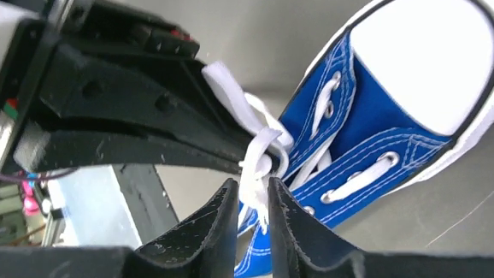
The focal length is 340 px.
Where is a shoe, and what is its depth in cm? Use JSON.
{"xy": [404, 89], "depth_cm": 14.7}
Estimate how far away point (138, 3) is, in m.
0.40
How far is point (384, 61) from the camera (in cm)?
15.3
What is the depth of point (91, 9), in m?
0.13
